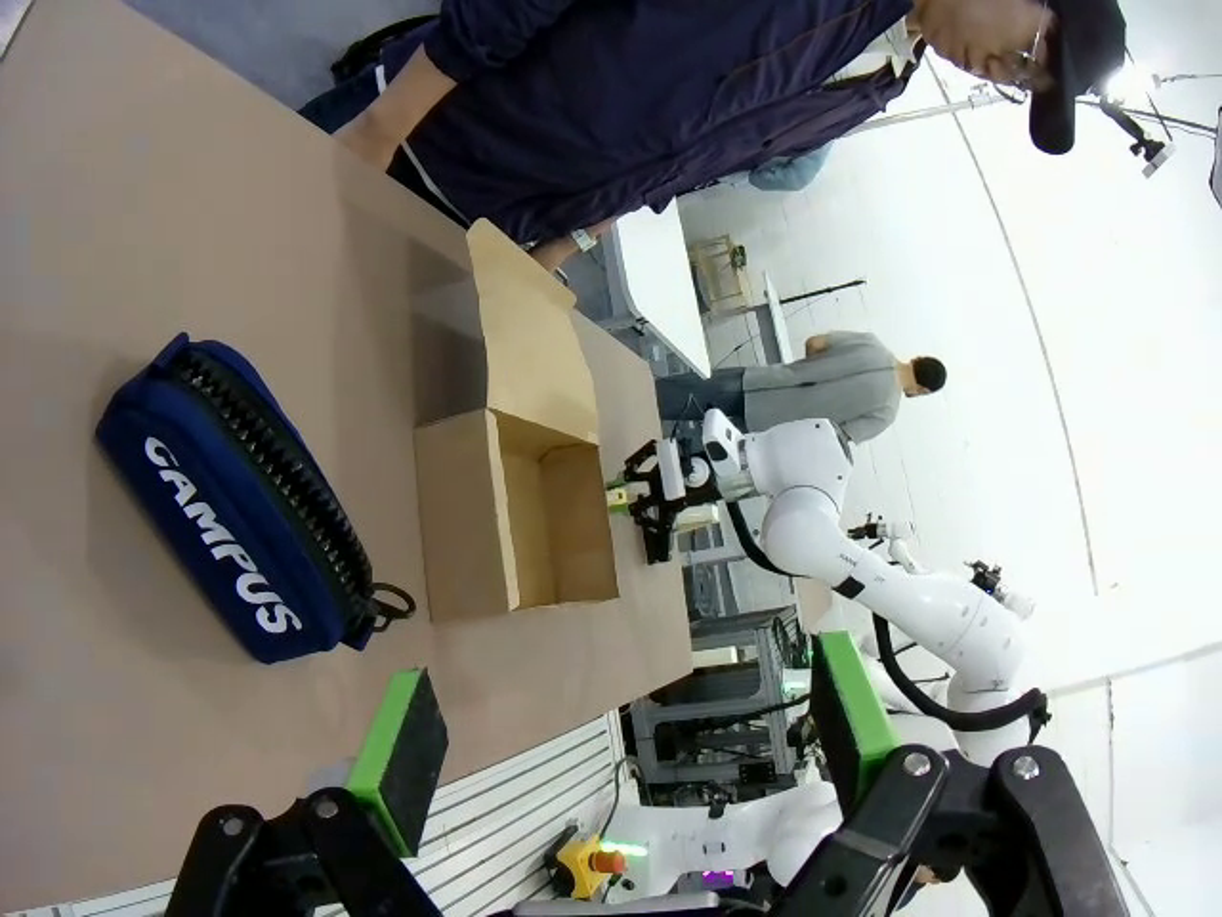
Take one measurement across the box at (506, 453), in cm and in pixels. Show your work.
Actual size: about 41.2 cm
Endpoints: (479, 222), (524, 607)
Apparent size = sqrt((524 - 479)^2 + (607 - 222)^2) = 388 px
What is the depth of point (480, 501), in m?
0.59
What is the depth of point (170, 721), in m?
0.34
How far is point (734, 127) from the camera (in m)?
0.75
